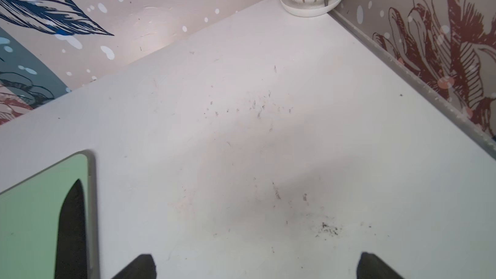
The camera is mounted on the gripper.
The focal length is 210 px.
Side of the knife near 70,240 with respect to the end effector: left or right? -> Left
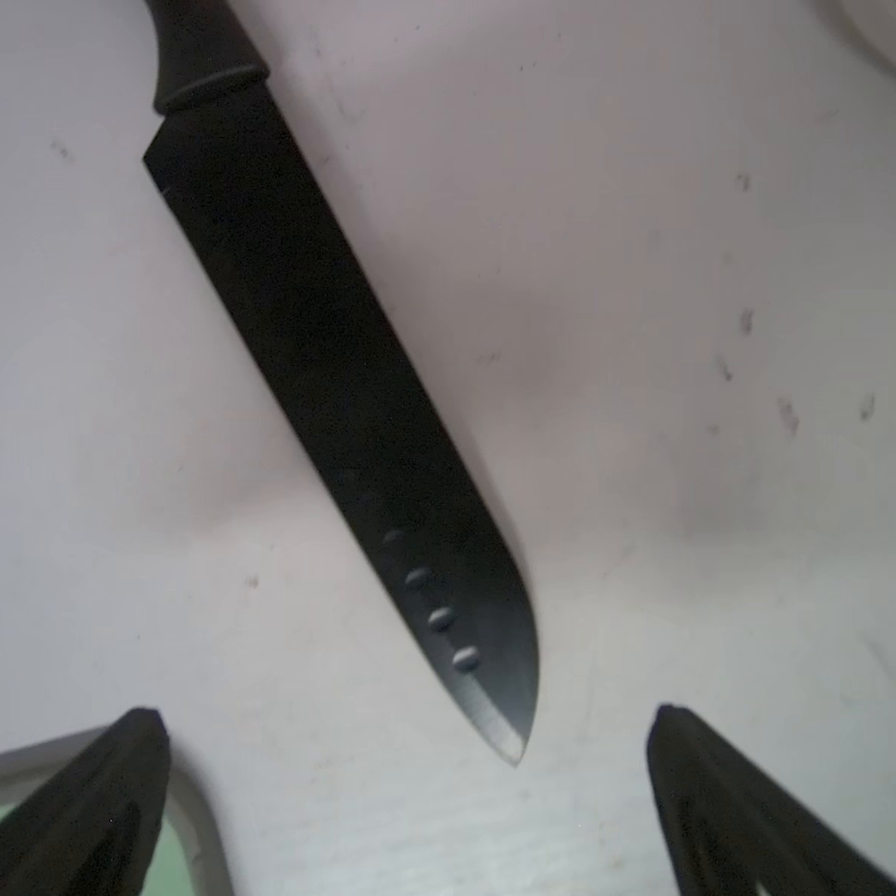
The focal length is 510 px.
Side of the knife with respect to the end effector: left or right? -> Left
